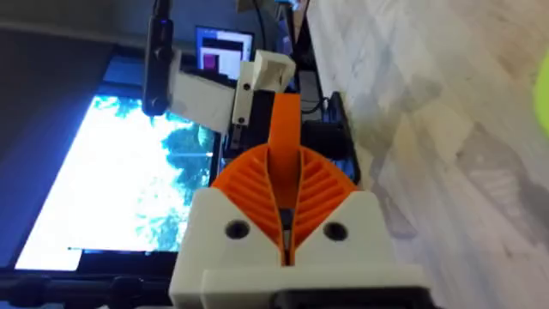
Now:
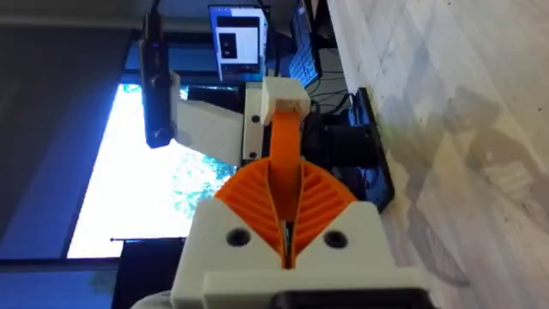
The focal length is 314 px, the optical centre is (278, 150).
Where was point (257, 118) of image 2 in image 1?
[248, 85]
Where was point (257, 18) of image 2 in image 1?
[241, 43]
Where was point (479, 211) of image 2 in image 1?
[426, 170]
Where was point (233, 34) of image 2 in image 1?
[217, 56]
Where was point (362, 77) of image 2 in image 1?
[336, 84]
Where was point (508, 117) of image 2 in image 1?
[447, 90]
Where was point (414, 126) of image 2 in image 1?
[378, 114]
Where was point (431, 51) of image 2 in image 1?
[393, 51]
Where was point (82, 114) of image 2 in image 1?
[53, 121]
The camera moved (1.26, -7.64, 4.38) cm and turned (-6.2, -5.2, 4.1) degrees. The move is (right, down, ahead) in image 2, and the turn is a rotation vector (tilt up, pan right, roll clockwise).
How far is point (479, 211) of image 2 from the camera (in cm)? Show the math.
In image 1: (426, 170)
Lens distortion: small
Corrected for the turn = (426, 170) rotated by (6.2, 5.2, -4.1) degrees = (463, 124)
Disparity in y = 124 - 211 = -87 px
Pixels from centre = 124 - 150 = -26 px
Depth = (focal length * move down - pixels from centre * move ahead) / disparity = (314 * (-7.64) - (-26) * 4.38) / (-87) = (-2398.96 - (-113.88)) / (-87) = -2285.08 / (-87) = 26.3 cm
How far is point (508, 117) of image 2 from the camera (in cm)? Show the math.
In image 1: (447, 90)
Lens distortion: small
Corrected for the turn = (447, 90) rotated by (6.2, 5.2, -4.1) degrees = (485, 35)
Disparity in y = 35 - 117 = -82 px
Pixels from centre = 35 - 150 = -115 px
Depth = (focal length * move down - pixels from centre * move ahead) / disparity = (314 * (-7.64) - (-115) * 4.38) / (-82) = (-2398.96 - (-503.7)) / (-82) = -1895.26 / (-82) = 23.1 cm
